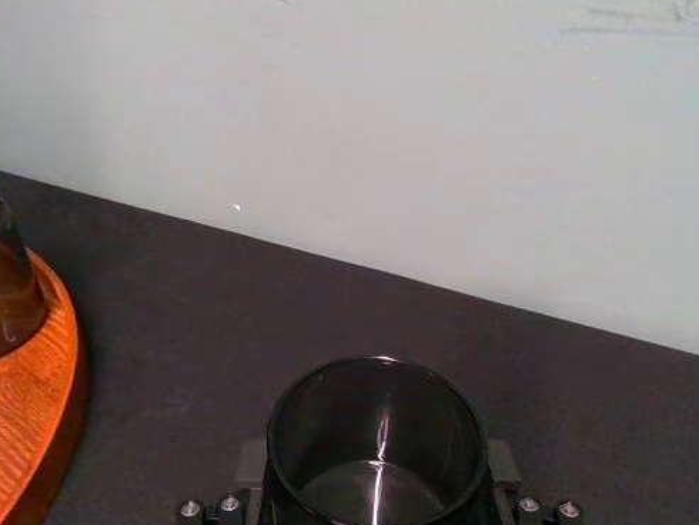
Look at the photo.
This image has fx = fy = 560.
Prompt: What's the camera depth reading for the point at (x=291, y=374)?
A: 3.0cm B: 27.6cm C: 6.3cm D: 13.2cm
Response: B

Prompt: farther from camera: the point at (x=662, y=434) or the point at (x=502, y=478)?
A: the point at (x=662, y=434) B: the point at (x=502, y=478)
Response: A

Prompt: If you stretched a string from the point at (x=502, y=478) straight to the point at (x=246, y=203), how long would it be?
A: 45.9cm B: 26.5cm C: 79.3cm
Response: B

